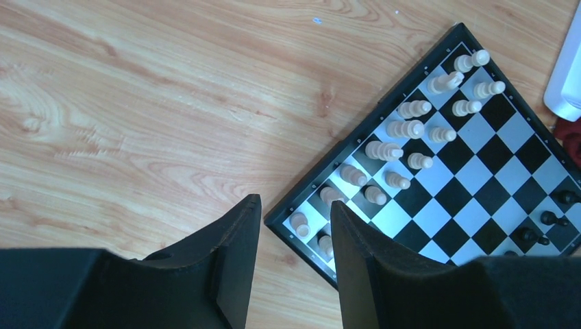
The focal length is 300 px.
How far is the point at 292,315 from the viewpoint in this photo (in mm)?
323

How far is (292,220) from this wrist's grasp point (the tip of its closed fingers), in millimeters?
145

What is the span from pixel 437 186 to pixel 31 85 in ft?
1.33

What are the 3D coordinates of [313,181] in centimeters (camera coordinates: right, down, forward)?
(1.8, 1.4, 29.2)

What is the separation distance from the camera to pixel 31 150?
0.28 m

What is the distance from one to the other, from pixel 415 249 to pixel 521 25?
26.5cm

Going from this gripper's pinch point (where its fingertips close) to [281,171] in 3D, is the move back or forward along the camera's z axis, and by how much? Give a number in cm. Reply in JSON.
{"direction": "forward", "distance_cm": 15.4}

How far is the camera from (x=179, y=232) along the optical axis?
299mm

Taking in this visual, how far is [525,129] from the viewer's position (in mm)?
310

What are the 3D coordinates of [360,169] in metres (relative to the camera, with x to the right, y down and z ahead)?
(0.065, 0.002, 0.296)

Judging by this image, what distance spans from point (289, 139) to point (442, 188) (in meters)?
0.17

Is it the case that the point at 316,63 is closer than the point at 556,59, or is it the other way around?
the point at 316,63

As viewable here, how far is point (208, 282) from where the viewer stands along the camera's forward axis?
6.5 cm

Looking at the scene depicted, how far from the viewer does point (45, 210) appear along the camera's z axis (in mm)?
283

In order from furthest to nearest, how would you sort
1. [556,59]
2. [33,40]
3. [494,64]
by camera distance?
[556,59], [494,64], [33,40]

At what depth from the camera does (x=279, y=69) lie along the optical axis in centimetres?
29.2

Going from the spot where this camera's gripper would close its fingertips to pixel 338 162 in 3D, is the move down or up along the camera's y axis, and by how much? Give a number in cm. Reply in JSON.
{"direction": "up", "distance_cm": 2.4}

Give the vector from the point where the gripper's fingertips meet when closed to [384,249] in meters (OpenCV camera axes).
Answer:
(0.026, 0.004, -0.066)

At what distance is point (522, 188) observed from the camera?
0.32 m

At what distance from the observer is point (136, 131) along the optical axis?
284mm

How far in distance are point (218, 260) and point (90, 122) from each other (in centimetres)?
27.8

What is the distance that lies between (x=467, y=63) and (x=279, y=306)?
1.030ft

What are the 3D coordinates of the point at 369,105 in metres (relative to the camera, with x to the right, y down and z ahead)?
(0.076, -0.064, 0.305)

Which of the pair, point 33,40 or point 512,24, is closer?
point 33,40

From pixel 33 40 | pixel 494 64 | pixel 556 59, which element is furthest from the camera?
pixel 556 59

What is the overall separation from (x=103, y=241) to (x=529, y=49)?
490 mm

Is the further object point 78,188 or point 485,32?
point 485,32
